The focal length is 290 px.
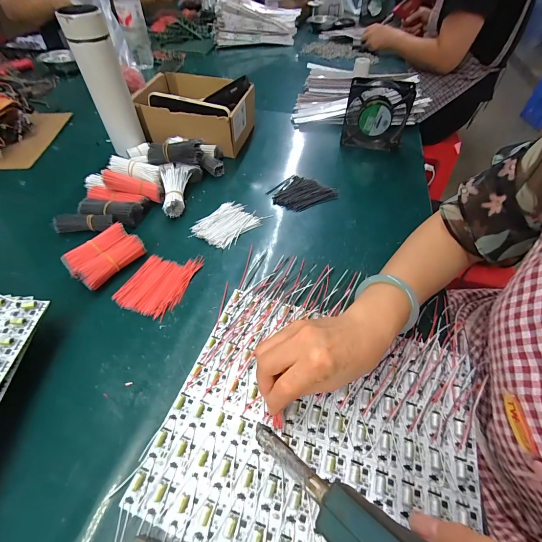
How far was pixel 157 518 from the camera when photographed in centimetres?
24.0

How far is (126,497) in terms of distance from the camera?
0.247 m

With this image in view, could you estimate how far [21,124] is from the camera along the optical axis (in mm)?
631

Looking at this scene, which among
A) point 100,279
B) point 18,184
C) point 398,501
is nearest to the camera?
point 398,501

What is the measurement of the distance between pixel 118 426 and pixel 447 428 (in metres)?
0.324

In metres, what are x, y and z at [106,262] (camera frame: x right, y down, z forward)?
(-0.220, -0.011, 0.387)

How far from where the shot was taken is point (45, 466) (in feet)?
0.865

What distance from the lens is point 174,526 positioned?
9.34 inches

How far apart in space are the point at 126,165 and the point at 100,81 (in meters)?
0.142

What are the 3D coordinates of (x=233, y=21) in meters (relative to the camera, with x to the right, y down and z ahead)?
(-0.137, -0.911, 1.052)

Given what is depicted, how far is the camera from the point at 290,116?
2.265 feet

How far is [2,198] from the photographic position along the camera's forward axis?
62.6 centimetres

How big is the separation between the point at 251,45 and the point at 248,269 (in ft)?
3.616

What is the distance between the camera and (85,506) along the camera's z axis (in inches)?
9.67

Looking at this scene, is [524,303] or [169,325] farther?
[169,325]

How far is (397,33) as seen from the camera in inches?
39.78

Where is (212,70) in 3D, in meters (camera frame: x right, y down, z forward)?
(-0.224, -0.768, 1.103)

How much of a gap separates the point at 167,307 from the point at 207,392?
12.4cm

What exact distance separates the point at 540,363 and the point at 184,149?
535 millimetres

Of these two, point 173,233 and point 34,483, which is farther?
point 173,233

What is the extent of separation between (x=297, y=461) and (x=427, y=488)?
14.0 centimetres

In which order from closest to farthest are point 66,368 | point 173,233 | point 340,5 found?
point 66,368, point 173,233, point 340,5

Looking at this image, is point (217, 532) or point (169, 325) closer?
point (217, 532)
